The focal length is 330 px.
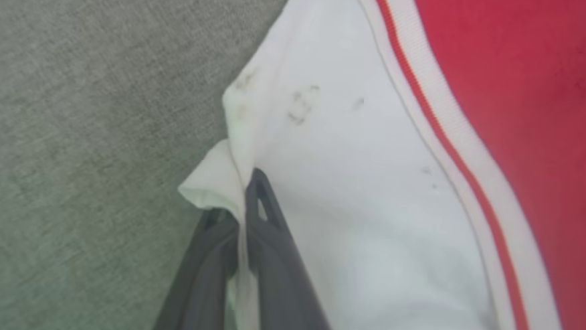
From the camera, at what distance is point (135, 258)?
0.09 metres

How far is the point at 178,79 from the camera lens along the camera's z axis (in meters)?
0.10

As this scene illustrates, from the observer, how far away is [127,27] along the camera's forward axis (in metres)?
0.09

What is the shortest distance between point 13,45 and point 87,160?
4.0 cm

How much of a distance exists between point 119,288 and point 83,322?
13 mm

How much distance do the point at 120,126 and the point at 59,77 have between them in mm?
22

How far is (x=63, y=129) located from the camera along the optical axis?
3.39 inches

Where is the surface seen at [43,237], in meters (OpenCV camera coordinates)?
(-0.070, 0.021, 0.084)

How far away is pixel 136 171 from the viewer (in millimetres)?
92

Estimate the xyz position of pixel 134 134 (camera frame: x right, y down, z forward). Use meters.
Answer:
(-0.047, -0.009, 0.092)

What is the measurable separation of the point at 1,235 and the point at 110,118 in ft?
0.14

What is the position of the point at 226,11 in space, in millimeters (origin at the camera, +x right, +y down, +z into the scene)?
(-21, -49, 101)

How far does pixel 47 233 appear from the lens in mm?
84

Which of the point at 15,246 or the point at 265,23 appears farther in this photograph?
the point at 265,23

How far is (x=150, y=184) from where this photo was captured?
0.304 feet

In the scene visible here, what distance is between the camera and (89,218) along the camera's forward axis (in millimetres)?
88

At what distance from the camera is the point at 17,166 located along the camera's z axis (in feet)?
0.27

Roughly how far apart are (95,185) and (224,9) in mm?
67
